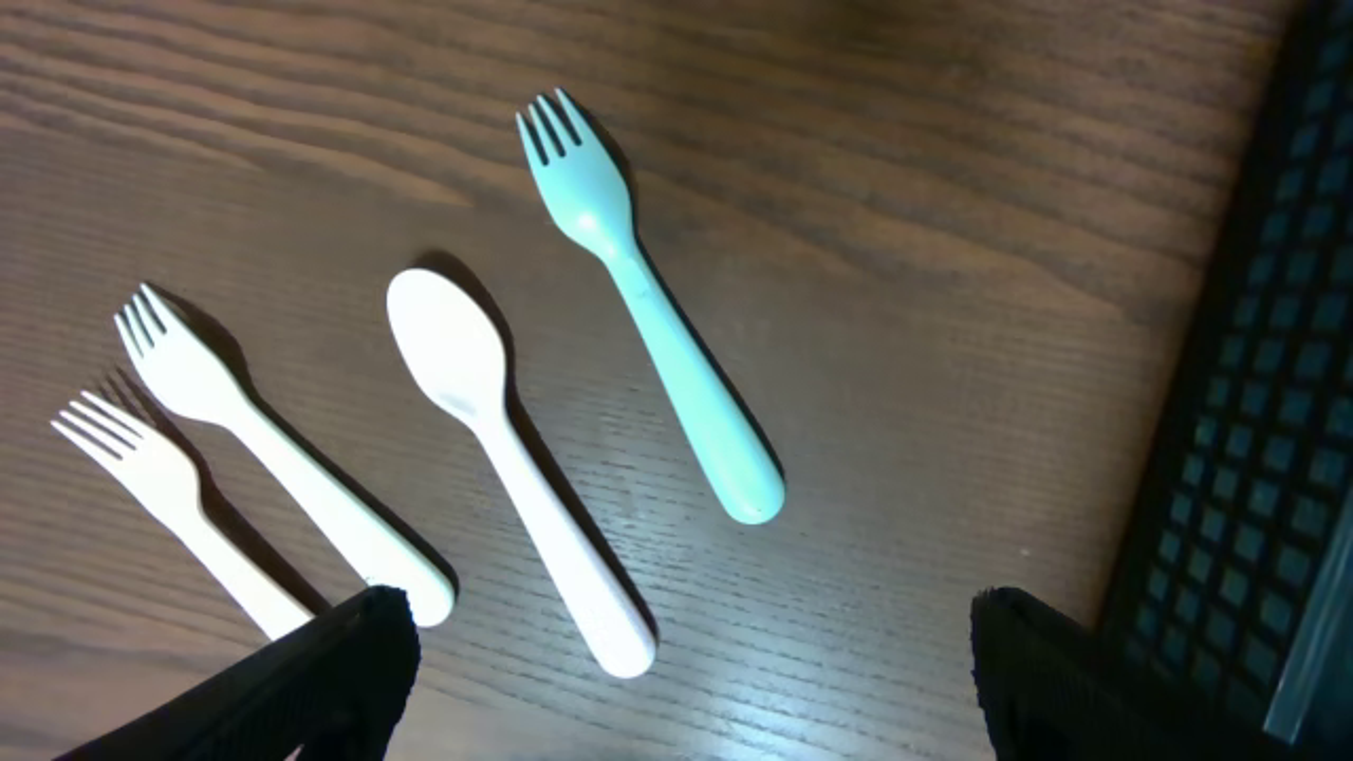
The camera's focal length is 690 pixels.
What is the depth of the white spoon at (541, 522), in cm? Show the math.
True span ≈ 15.9 cm
Edge pixels: (411, 270), (621, 678)
Apparent span = √((621 − 411)² + (678 − 270)²) = 459 px
Depth = focal length × true span / apparent span = 690 × 15.9 / 459 = 23.9 cm
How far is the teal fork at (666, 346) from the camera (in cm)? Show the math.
True span ≈ 16.0 cm
Edge pixels: (535, 99), (760, 523)
Apparent span = √((760 − 535)² + (523 − 99)²) = 480 px
Depth = focal length × true span / apparent span = 690 × 16.0 / 480 = 23.0 cm
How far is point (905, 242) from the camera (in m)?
0.226
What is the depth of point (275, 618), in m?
0.250
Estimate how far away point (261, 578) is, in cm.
24.8
